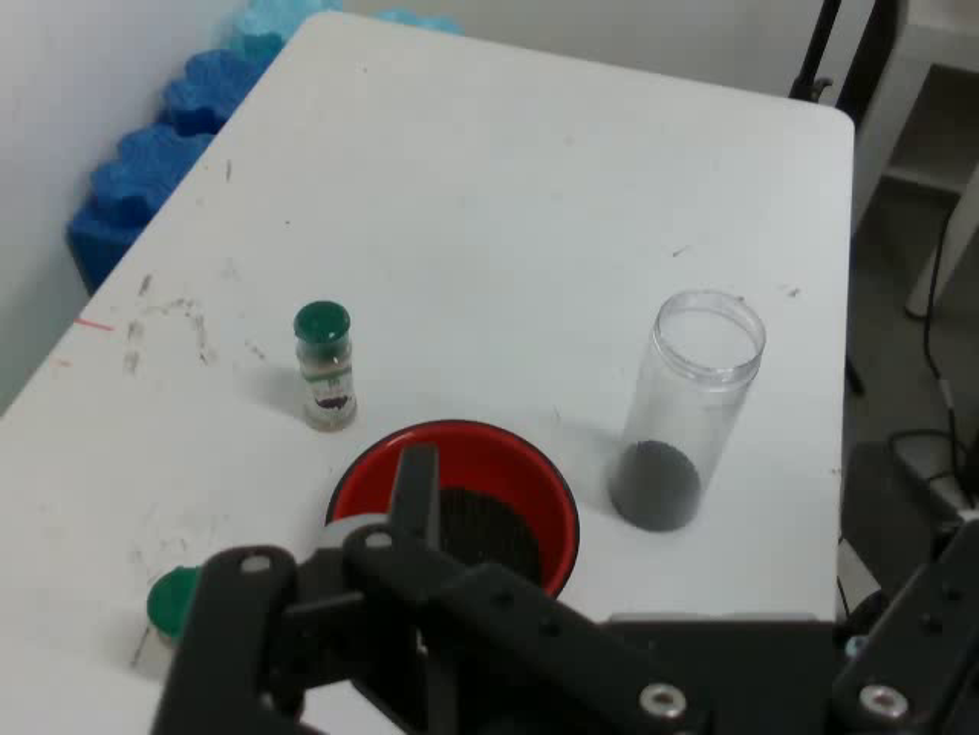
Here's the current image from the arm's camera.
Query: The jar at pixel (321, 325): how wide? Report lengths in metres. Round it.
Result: 0.03
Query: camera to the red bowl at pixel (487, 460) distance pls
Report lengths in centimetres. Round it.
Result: 61
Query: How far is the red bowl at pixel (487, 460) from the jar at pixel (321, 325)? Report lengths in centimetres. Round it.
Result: 14
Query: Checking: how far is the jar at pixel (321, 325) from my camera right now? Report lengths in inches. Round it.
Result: 24
